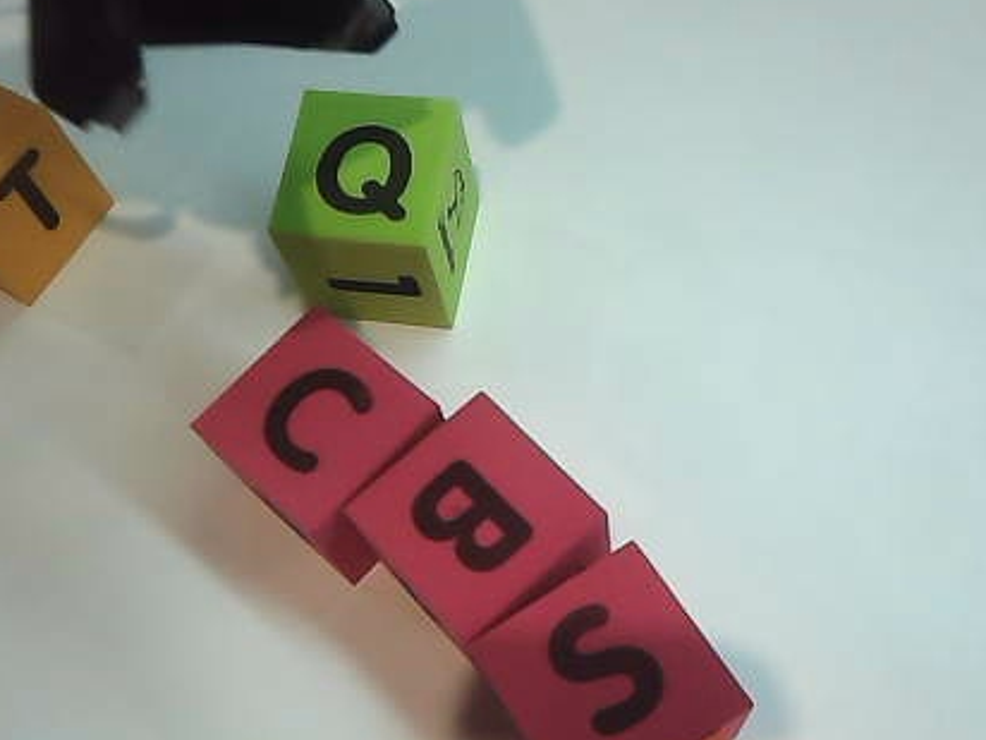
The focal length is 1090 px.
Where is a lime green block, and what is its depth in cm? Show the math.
Position in the image: (372, 216)
Edge pixels: (363, 316), (386, 97)
Size in pixels = sqrt((386 - 363)^2 + (316 - 97)^2) = 220 px
Actual size ≈ 6.9 cm
Distance from the camera = focal length * actual size / size in pixels = 1090 * 6.9 / 220 = 34.2 cm
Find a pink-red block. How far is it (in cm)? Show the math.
Position in the image: (319, 415)
Edge pixels: (271, 506), (397, 372)
Size in pixels = sqrt((397 - 271)^2 + (506 - 372)^2) = 184 px
Actual size ≈ 5.1 cm
Distance from the camera = focal length * actual size / size in pixels = 1090 * 5.1 / 184 = 30.2 cm
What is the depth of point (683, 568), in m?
0.325
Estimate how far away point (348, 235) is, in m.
0.324
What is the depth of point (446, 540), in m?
0.285
